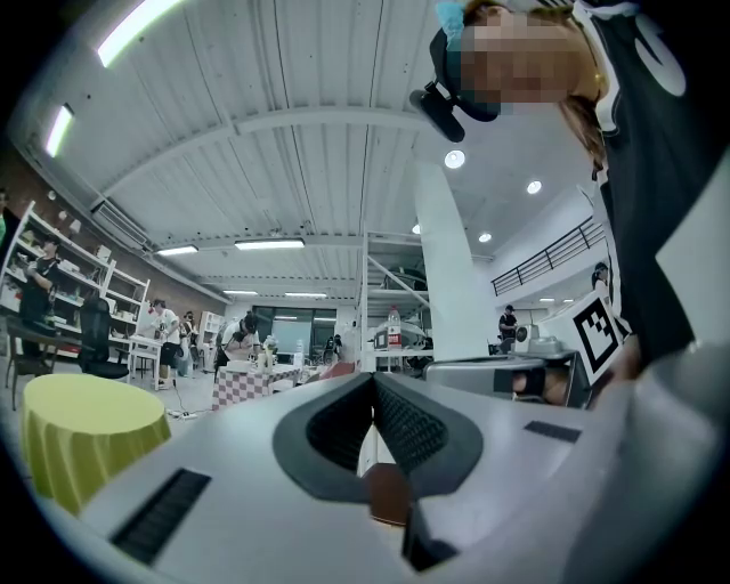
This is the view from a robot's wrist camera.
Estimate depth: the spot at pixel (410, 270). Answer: 1.38 m
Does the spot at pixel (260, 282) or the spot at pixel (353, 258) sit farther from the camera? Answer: the spot at pixel (260, 282)
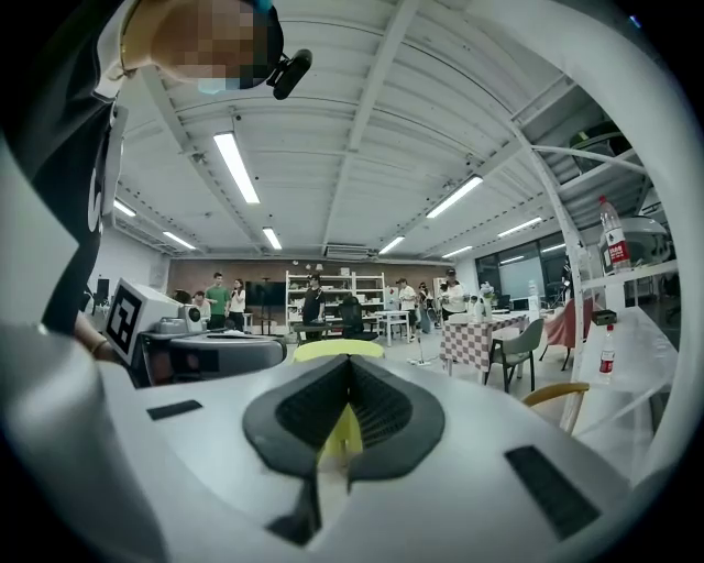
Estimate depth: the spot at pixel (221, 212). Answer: 2.84 m
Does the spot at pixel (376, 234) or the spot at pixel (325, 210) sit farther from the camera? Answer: the spot at pixel (376, 234)
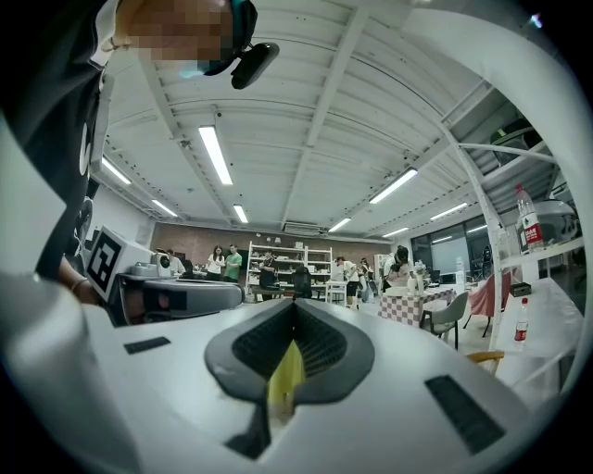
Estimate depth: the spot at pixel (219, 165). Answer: 1.84 m
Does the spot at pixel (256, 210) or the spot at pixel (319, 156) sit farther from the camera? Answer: the spot at pixel (256, 210)
